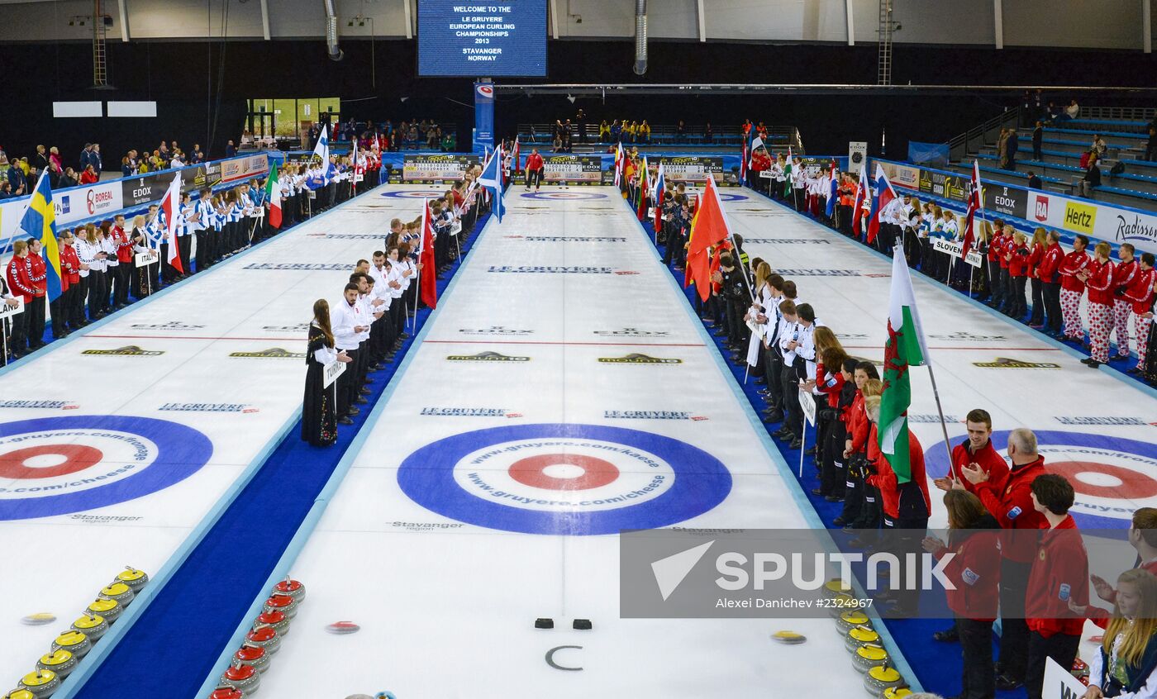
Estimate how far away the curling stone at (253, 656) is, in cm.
688.7
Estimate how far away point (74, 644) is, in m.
7.043
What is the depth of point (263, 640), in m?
7.156
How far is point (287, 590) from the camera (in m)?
7.887
